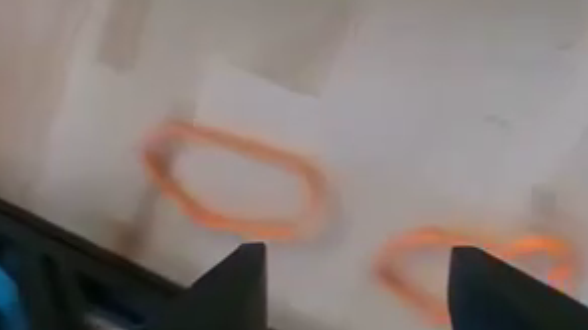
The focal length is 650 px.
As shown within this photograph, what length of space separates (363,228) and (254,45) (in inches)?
3.22

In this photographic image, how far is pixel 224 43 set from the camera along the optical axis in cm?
24.0

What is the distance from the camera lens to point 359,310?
27.0 cm

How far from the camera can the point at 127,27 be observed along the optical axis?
24.8 centimetres

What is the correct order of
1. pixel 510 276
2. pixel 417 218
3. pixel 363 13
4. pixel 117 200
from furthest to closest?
pixel 117 200 > pixel 417 218 > pixel 363 13 > pixel 510 276

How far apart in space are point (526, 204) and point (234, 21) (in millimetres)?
124

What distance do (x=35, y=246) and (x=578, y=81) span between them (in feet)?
0.726

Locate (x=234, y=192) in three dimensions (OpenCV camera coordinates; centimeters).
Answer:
(-2.4, 1.1, 26.3)

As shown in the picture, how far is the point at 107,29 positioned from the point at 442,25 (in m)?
0.125

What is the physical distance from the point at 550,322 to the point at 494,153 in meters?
0.164

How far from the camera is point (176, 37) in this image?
244 millimetres

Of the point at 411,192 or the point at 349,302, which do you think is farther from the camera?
the point at 349,302

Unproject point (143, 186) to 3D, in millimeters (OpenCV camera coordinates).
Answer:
(-63, 9, 273)

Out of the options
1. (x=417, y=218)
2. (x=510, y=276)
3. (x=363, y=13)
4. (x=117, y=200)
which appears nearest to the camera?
(x=510, y=276)

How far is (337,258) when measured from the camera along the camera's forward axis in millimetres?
263

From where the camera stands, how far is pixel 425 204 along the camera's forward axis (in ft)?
0.801

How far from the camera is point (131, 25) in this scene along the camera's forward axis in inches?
9.72

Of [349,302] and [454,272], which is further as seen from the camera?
[349,302]

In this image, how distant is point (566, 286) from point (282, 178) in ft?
0.375

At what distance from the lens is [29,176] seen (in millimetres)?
285

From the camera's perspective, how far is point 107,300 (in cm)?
27.6

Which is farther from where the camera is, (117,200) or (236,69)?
(117,200)

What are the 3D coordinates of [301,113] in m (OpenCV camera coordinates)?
(0.003, -0.019, 0.243)
